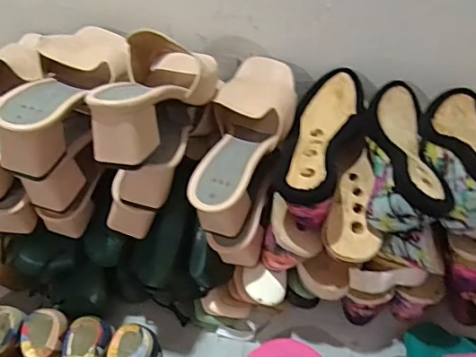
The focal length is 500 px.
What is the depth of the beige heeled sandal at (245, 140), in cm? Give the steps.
Endpoints: (281, 61), (201, 226)
Real size ≈ 21.1 cm
Size in pixels = √((281 − 201)² + (226 − 61)²) = 183 px
Depth = focal length × real size / size in pixels = 500 × 21.1 / 183 = 57.7 cm
